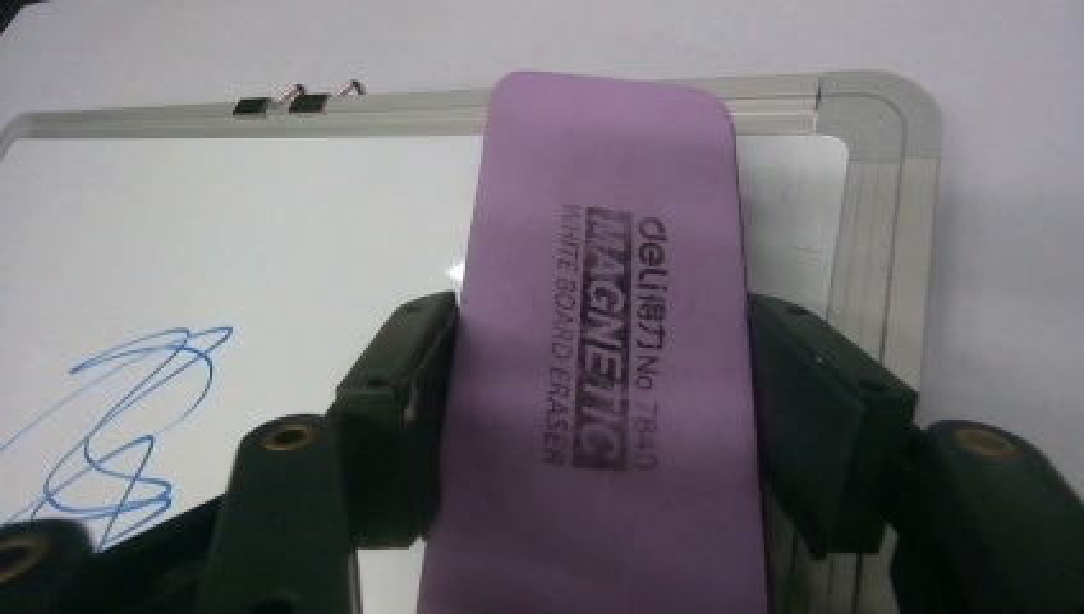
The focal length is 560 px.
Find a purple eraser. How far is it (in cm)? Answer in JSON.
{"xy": [599, 515], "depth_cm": 7.4}
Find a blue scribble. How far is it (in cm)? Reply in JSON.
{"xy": [100, 489], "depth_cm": 17.7}
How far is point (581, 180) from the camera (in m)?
0.094
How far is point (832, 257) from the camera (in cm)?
12.0
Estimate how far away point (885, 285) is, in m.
0.113
